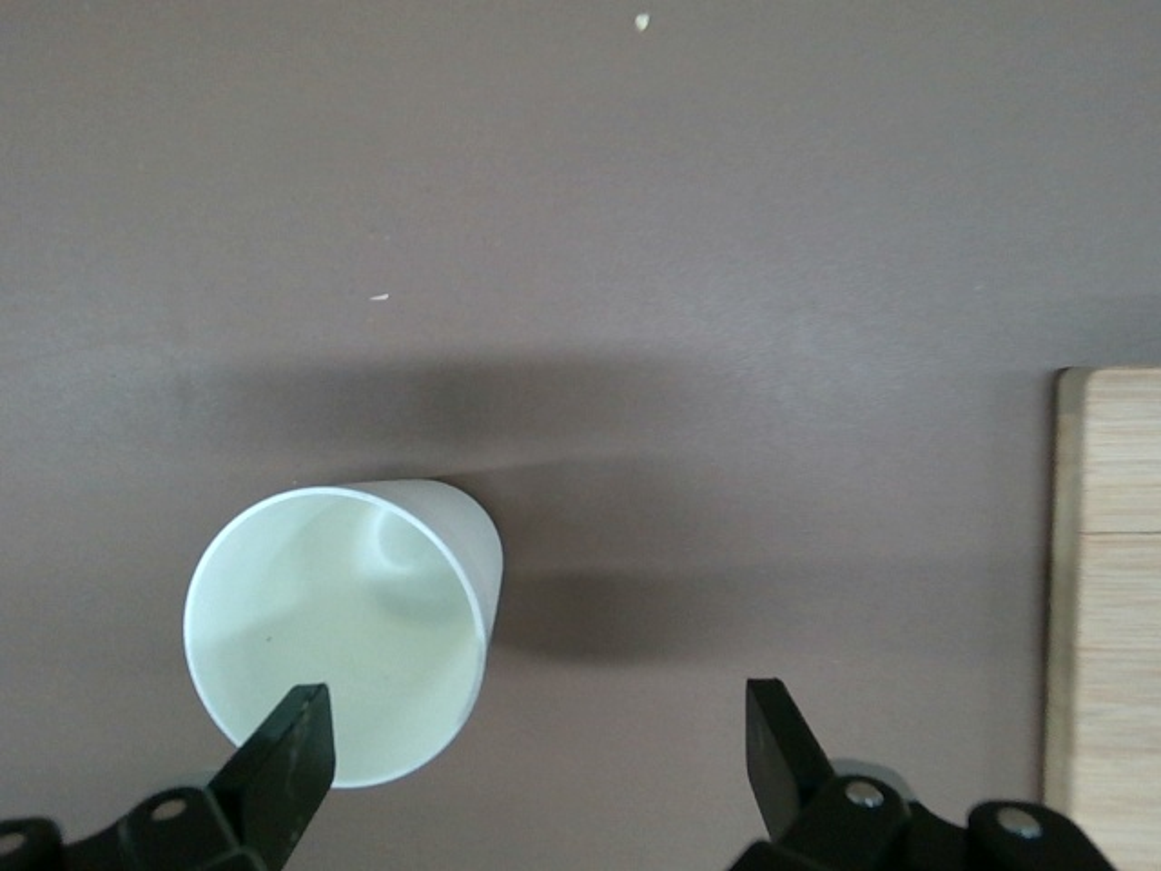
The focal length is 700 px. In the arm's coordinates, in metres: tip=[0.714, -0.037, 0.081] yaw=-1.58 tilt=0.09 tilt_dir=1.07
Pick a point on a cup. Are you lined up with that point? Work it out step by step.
Cup: pixel (352, 588)
Going straight down, the gripper lands at: (571, 590)
Offset right in the image ≈ -0.077 m
Offset up in the image ≈ 0.001 m
Image right, in the arm's axes = (cos(yaw), sin(yaw)) = (cos(-1.58), sin(-1.58)) = (-0.009, -1.000)
Image up, in the arm's axes = (-sin(yaw), cos(yaw)) = (1.000, -0.009)
Move = offset right × image right + offset up × image up = -0.077 × (-0.009, -1.000) + 0.001 × (1.000, -0.009) = (0.002, 0.077) m
Goal = tip + move = (0.714, -0.037) + (0.002, 0.077) = (0.716, 0.040) m
Distance to move = √(0.002² + 0.077²) = 0.077 m
Lined up (within 0.02 m)? 0.077 ≥ 0.02, so no
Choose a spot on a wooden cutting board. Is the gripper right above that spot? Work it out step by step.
Wooden cutting board: pixel (1102, 743)
Going straight down, the gripper lands at: (571, 590)
Offset right in the image ≈ 0.174 m
Offset up in the image ≈ -0.047 m
Image right, in the arm's axes = (cos(yaw), sin(yaw)) = (cos(-1.58), sin(-1.58)) = (-0.009, -1.000)
Image up, in the arm's axes = (-sin(yaw), cos(yaw)) = (1.000, -0.009)
Move = offset right × image right + offset up × image up = 0.174 × (-0.009, -1.000) + (-0.047) × (1.000, -0.009) = (-0.049, -0.174) m
Goal = tip + move = (0.714, -0.037) + (-0.049, -0.174) = (0.665, -0.211) m
Distance to move = √((-0.049)² + (-0.174)²) = 0.181 m
Lined up (within 0.02 m)? 0.181 ≥ 0.02, so no
